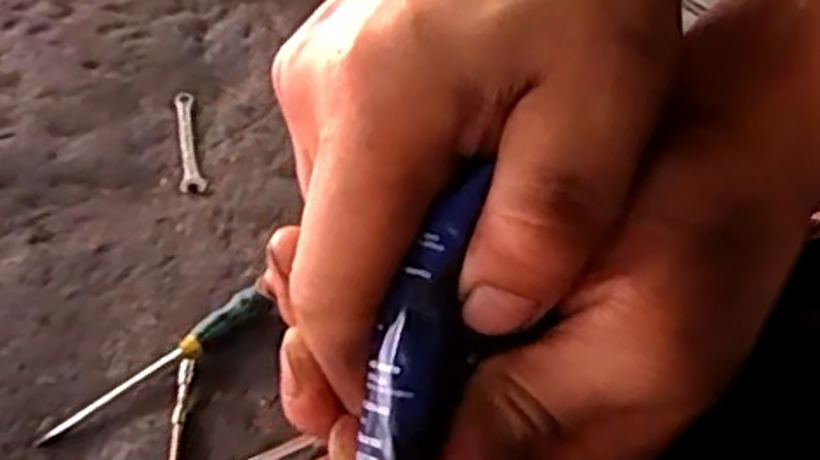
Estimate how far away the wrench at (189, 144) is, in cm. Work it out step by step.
Edges: (179, 93), (194, 194)
True span across the line of sight ≈ 11.9 cm
Span in the image = √((194 − 179)² + (194 − 93)²) = 102 px
Focal length ≈ 970 px
Distance from the camera = focal length × true span ÷ span in the image = 970 × 11.9 ÷ 102 = 113.2 cm
